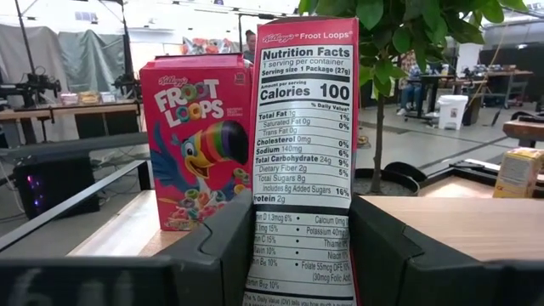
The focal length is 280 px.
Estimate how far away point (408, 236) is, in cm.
6.8
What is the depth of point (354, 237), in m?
0.09
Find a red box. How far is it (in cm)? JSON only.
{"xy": [304, 161], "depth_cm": 8.7}
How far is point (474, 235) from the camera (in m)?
0.18
